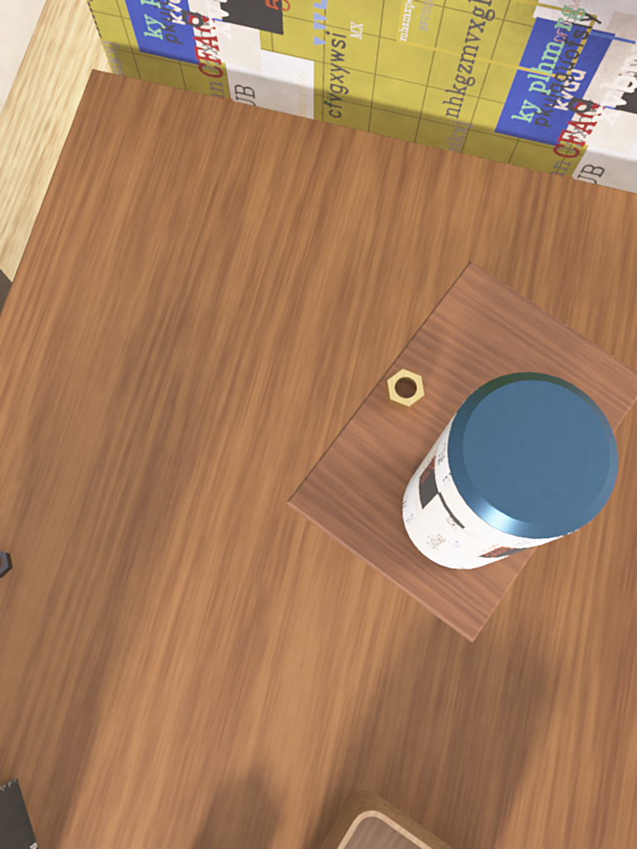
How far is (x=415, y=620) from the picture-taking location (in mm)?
614

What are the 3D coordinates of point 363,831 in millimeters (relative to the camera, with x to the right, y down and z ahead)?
(32, 289, 575)

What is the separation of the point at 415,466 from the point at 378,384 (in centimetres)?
4.4

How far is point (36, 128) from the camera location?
1.548 meters

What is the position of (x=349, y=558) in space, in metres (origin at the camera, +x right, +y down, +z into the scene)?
(0.024, 0.103, 0.625)

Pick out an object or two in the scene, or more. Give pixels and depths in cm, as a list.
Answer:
- can (512, 472): 24.5 cm

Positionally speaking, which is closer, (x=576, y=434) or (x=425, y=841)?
(x=576, y=434)

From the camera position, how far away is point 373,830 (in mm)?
575

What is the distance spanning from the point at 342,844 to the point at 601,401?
32.6 cm

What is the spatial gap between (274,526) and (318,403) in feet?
0.347

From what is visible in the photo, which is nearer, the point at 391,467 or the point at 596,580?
the point at 391,467

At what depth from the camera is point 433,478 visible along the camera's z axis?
0.280 metres

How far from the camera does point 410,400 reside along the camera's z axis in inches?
15.01

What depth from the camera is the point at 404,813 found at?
58.1cm

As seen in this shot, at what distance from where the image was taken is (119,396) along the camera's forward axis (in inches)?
25.76

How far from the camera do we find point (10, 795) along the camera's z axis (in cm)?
56.1

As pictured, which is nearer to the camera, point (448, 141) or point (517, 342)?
point (517, 342)

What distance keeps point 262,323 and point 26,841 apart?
1.368ft
